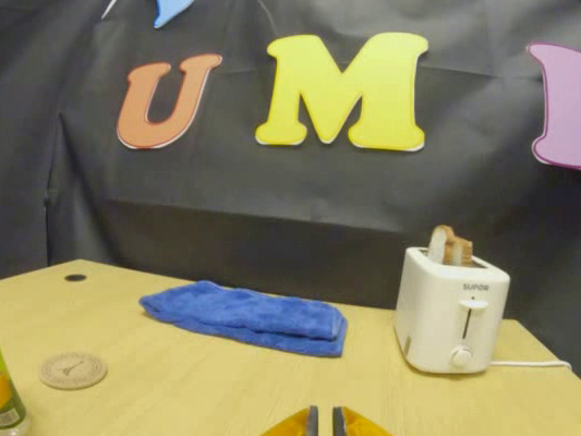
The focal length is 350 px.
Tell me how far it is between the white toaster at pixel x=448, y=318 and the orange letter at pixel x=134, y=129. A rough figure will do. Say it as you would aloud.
nine hundred twenty-two millimetres
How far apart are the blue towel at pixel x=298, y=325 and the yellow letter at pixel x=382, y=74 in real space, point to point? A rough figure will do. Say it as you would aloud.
five hundred eighty-two millimetres
